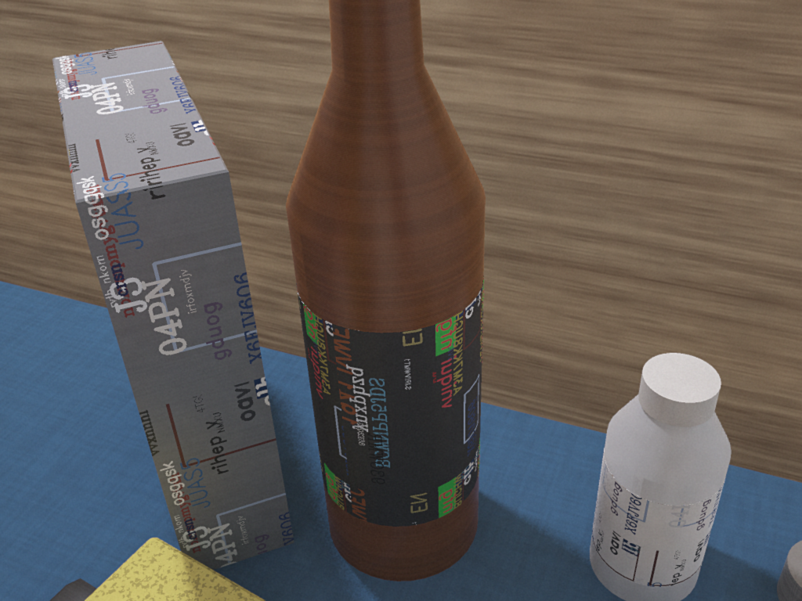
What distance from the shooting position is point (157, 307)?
12.47 inches

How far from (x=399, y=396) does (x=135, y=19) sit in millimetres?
405

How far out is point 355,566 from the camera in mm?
404

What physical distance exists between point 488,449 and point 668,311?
17.7 centimetres

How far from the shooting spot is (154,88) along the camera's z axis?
14.32 inches

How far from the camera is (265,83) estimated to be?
1.918 ft

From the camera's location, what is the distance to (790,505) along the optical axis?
0.426 m

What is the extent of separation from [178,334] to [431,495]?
130 mm

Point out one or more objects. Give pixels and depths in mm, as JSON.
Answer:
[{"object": "box", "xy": [176, 296], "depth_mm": 317}]

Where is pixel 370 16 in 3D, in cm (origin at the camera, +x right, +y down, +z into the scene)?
(-1.0, -9.0, 26.5)

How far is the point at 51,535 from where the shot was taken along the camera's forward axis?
16.87 inches

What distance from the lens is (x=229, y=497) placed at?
38.4 centimetres

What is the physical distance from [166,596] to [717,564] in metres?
0.253

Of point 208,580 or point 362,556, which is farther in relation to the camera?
point 362,556

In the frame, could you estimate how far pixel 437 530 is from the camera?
382 mm

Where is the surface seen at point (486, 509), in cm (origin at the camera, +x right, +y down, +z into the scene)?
(4.4, 10.7, 43.2)

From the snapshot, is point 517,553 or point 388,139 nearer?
point 388,139

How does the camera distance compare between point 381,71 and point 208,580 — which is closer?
point 381,71
